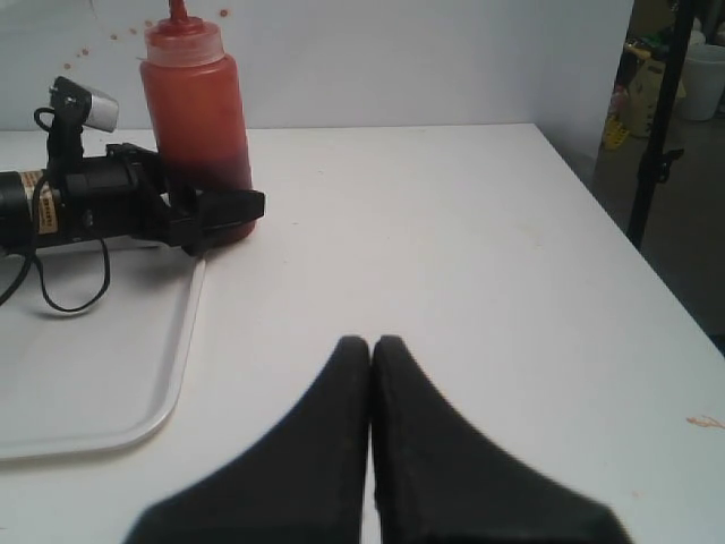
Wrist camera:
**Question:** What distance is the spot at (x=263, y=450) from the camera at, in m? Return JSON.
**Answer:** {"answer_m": 0.072}

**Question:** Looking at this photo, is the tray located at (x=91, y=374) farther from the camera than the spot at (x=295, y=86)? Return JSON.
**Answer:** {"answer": false}

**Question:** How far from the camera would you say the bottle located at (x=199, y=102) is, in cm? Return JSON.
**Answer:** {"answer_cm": 42.6}

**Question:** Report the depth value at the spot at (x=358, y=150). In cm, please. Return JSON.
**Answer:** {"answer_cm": 64.9}

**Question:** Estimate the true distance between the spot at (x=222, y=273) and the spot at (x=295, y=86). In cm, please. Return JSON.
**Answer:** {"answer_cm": 31.5}

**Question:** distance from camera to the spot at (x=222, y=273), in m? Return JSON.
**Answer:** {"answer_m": 0.445}

